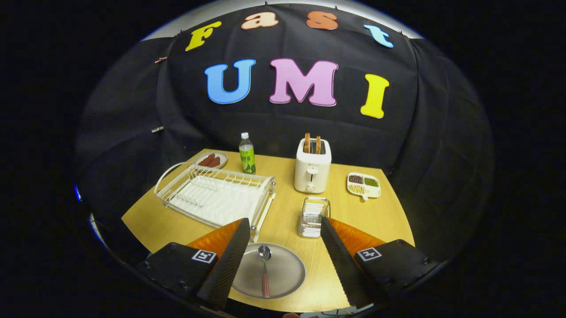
- nearer item, the spoon seen at (265, 270) vs the divided snack tray seen at (363, 184): The spoon
- depth of the green bottle seen at (247, 154): 555 mm
- the white toaster seen at (312, 166) camera range: 459 mm
- the surface at (175, 194) distance to camera: 464 mm
- more distant of the surface at (383, 93) / the white dish rack seen at (216, 194): The surface at (383, 93)
- estimated 3D distance, the white toaster seen at (312, 166) to the surface at (354, 230): 360 mm
- true distance the divided snack tray seen at (363, 184) to the white dish rack seen at (216, 194): 585 mm
